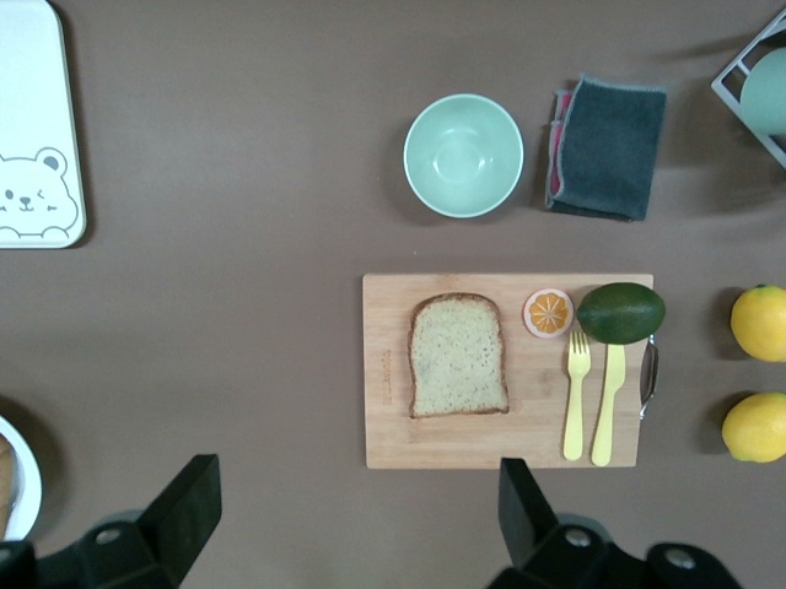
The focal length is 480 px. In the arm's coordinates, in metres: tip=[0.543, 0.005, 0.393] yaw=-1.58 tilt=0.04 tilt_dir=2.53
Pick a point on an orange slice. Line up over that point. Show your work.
Orange slice: pixel (547, 313)
Going straight down, the gripper lands at: (390, 298)
Offset right in the image: about 0.177 m
Offset up in the image: about -0.018 m
Image right, in the arm's axes = (cos(yaw), sin(yaw)) = (cos(-1.58), sin(-1.58)) = (-0.009, -1.000)
Image up, in the arm's axes = (-sin(yaw), cos(yaw)) = (1.000, -0.009)
Move = offset right * image right + offset up * image up = 0.177 * (-0.009, -1.000) + (-0.018) * (1.000, -0.009) = (-0.020, -0.177) m
Target = tip + move = (0.543, 0.005) + (-0.020, -0.177) = (0.523, -0.172) m
Length of the move = sqrt((-0.020)^2 + (-0.177)^2) = 0.178 m
Lined up before moving (within 0.02 m)? 0.178 >= 0.02, so no
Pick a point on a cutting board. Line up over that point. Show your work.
Cutting board: pixel (399, 441)
Going straight down, the gripper lands at: (390, 298)
Offset right in the image: about 0.008 m
Offset up in the image: about -0.176 m
Image right, in the arm's axes = (cos(yaw), sin(yaw)) = (cos(-1.58), sin(-1.58)) = (-0.009, -1.000)
Image up, in the arm's axes = (-sin(yaw), cos(yaw)) = (1.000, -0.009)
Move = offset right * image right + offset up * image up = 0.008 * (-0.009, -1.000) + (-0.176) * (1.000, -0.009) = (-0.176, -0.006) m
Target = tip + move = (0.543, 0.005) + (-0.176, -0.006) = (0.367, -0.001) m
Length of the move = sqrt((-0.176)^2 + (-0.006)^2) = 0.176 m
Lined up before moving (within 0.02 m)? 0.176 >= 0.02, so no
